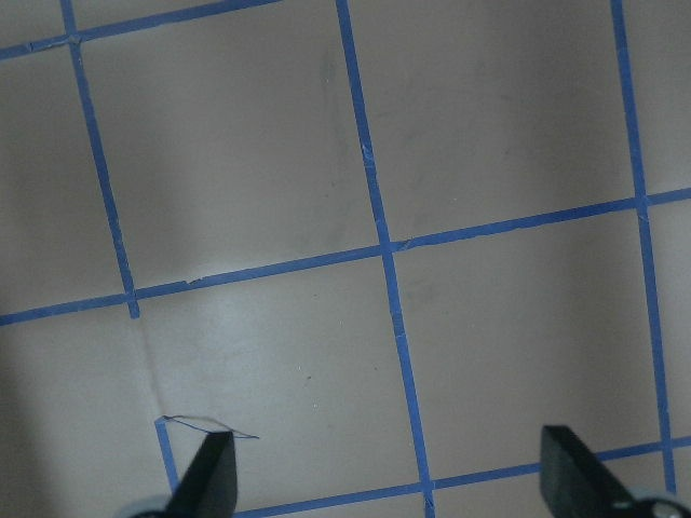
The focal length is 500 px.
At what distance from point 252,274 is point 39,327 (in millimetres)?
213

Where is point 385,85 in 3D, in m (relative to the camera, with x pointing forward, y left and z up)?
(0.451, -0.034, 0.156)

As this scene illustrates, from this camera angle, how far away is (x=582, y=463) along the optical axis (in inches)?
4.77

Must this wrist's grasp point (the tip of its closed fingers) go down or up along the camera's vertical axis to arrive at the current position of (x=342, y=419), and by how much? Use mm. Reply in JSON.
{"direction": "down", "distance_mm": 98}

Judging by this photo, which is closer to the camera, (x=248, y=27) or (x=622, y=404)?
(x=248, y=27)

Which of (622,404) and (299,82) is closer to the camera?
(299,82)

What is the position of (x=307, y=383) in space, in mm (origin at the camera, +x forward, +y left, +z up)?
(485, 39, -120)

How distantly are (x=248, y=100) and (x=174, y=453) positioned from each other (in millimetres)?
348

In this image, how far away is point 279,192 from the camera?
0.463 meters

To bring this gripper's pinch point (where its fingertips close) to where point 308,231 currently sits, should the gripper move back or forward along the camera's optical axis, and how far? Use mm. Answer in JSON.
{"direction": "forward", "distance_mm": 307}

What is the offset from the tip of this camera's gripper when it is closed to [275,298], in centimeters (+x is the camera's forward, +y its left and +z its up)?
(31.5, 8.0, 2.0)

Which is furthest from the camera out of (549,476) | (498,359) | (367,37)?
(498,359)

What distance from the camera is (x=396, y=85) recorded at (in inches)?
17.74

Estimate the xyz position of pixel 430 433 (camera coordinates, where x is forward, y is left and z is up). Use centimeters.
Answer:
(48.9, -8.0, -17.0)

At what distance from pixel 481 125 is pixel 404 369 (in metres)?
0.238

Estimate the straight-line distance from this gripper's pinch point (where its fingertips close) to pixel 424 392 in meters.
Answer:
0.338

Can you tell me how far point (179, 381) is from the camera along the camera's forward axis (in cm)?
48.6

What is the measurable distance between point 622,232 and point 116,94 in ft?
1.577

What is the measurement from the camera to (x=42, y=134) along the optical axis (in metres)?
0.459

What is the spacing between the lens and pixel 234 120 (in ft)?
1.496

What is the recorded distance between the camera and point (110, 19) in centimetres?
44.7

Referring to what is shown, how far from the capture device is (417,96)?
17.78 inches

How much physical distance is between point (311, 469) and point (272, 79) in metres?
0.374

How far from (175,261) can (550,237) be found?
1.149 ft

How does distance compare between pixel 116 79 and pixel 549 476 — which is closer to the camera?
pixel 549 476

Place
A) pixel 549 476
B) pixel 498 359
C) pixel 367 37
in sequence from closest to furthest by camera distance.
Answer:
pixel 549 476 → pixel 367 37 → pixel 498 359

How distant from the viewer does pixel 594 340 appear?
476 mm
